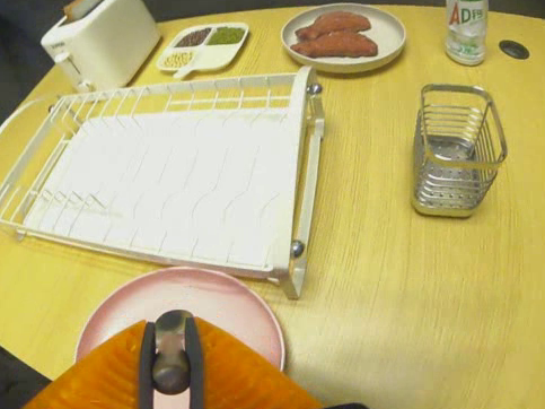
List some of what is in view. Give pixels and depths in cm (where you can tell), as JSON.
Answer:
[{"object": "spoon", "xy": [170, 356]}, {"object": "tabletop", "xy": [512, 299]}, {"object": "white rack", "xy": [163, 170], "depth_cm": 44.0}, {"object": "pink plate", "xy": [179, 299], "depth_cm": 33.6}]

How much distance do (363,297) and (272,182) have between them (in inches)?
6.57

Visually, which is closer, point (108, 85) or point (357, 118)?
point (357, 118)

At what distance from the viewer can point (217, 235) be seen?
372 mm

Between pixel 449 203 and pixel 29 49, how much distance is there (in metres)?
1.176

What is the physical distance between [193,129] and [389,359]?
38.5 centimetres

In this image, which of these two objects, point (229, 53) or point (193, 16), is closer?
point (229, 53)

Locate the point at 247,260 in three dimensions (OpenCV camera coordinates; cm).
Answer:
(-2.2, 6.1, 34.9)

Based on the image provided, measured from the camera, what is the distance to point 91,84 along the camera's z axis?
54.9 centimetres

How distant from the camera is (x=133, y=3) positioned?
0.555 metres

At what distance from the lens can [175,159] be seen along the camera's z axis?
1.458 ft

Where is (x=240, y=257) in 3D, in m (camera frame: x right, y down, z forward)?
(-0.029, 0.058, 0.353)

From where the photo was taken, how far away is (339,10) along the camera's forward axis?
0.564 metres

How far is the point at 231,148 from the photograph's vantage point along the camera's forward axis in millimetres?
435

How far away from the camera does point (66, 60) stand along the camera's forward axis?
1.628 feet

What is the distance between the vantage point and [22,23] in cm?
76.4

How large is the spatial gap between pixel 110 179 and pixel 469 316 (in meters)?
0.451

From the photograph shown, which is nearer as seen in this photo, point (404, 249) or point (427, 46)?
point (404, 249)
